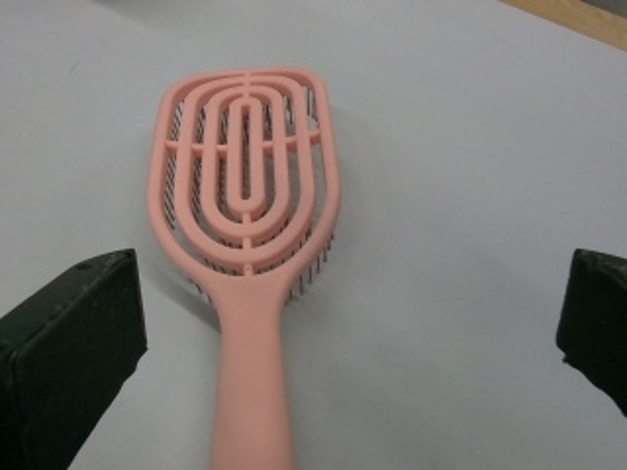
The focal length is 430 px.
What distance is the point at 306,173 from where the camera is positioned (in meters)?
0.162

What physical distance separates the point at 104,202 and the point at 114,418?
3.65 inches

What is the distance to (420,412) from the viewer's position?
15.4 centimetres

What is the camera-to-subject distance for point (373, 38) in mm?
275

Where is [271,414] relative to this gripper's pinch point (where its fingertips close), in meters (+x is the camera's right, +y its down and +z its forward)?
(-0.020, 0.045, 0.010)

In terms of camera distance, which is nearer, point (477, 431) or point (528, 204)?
point (477, 431)

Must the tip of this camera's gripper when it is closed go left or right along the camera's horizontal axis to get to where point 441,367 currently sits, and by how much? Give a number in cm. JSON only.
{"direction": "right", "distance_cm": 4.1}

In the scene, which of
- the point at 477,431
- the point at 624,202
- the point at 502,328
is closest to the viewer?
the point at 477,431

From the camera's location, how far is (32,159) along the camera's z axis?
197 mm

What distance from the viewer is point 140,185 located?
196 mm

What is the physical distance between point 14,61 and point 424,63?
0.773 feet

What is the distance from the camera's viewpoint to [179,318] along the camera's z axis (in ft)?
0.539

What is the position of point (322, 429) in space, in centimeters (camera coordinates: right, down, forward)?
(0.3, 6.8, 14.8)

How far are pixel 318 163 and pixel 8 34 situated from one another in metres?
0.198

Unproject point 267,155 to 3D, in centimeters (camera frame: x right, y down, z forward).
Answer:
(-1.9, -3.2, 17.1)

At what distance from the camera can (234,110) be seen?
0.587ft

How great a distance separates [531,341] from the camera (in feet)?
0.567

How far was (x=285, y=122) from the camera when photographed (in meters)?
0.177

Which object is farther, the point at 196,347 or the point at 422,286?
the point at 422,286

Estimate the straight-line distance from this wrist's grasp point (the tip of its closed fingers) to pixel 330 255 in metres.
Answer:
0.073

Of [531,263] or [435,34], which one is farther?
[435,34]

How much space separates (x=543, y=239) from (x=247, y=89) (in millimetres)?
154

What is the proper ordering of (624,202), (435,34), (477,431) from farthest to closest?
(435,34) > (624,202) > (477,431)

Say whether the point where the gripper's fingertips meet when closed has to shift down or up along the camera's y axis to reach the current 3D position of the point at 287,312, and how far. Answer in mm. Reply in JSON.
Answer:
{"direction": "down", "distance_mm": 24}

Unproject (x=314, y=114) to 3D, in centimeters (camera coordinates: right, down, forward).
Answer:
(0.0, -5.4, 19.1)

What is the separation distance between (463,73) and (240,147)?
16.8cm

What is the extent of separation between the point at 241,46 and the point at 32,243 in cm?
16.2
